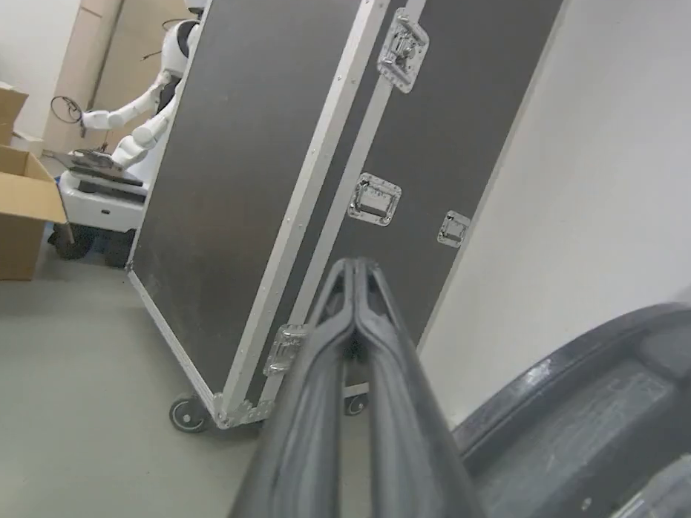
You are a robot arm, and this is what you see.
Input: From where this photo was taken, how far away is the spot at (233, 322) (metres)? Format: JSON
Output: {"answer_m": 0.823}
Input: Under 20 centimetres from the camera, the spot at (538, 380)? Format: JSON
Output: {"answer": true}
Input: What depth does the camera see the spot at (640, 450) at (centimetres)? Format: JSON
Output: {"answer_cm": 16.6}
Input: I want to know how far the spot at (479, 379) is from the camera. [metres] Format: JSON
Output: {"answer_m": 1.159}
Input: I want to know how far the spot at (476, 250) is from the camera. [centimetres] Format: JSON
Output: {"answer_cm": 121.5}
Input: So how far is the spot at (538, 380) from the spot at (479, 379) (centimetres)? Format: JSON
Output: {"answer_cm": 110.2}
